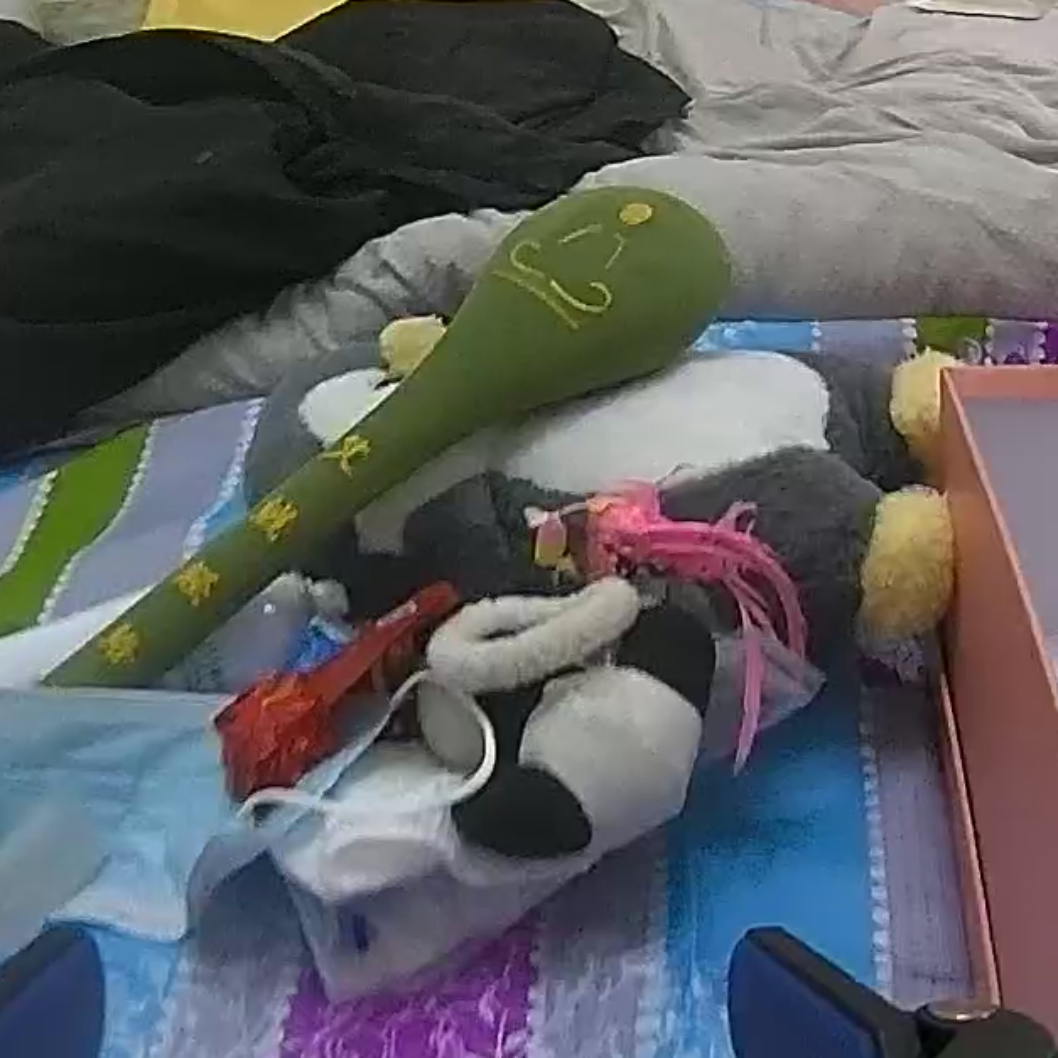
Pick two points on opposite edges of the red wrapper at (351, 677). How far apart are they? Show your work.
Actual span ≈ 9.7 cm
Edge pixels: (226, 769), (458, 600)
Span in the image = √((458 − 226)² + (769 − 600)²) = 287 px
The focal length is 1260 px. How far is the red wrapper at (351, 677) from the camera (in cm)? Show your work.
Distance from the camera = focal length × actual span / span in the image = 1260 × 9.7 / 287 = 42.6 cm
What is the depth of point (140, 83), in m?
0.747
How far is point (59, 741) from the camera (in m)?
0.453
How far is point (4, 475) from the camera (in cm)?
73.4
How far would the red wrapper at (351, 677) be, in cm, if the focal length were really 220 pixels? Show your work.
Distance from the camera = focal length × actual span / span in the image = 220 × 9.7 / 287 = 7.4 cm
